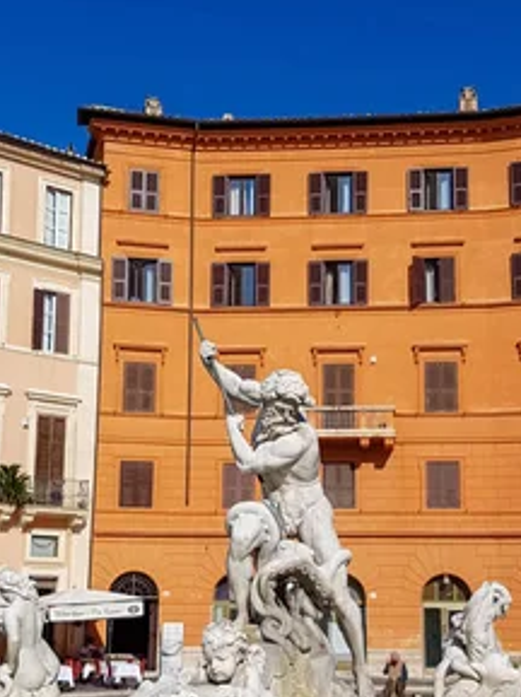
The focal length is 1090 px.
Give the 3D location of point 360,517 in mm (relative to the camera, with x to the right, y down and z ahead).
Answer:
(2978, 5026, 31916)

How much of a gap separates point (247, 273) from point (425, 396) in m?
7.01

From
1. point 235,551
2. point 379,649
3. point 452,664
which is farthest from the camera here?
point 379,649

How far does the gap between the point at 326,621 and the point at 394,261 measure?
2697cm

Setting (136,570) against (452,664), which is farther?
(136,570)

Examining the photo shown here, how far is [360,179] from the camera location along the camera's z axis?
3528 cm

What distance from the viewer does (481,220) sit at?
34172 mm

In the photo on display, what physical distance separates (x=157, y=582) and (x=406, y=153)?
1562 centimetres

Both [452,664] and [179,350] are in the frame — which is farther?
[179,350]

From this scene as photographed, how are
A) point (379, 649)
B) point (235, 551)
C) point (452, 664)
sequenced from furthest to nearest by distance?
point (379, 649) > point (452, 664) > point (235, 551)

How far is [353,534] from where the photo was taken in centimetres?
3179

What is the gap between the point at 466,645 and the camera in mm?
9182

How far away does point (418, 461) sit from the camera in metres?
32.2

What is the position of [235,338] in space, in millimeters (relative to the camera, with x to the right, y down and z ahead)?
(-784, -281, 34401)

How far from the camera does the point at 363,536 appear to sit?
104 feet

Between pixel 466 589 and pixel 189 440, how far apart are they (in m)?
9.42

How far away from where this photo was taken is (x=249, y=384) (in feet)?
28.6

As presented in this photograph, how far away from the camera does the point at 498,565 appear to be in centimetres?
3088

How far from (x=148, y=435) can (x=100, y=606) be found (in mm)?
10075

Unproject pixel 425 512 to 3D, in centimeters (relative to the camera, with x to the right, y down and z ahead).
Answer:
(490, 486, 3170)

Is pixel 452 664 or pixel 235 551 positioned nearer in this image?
pixel 235 551

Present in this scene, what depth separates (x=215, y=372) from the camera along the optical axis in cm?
887

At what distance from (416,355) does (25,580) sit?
2615cm
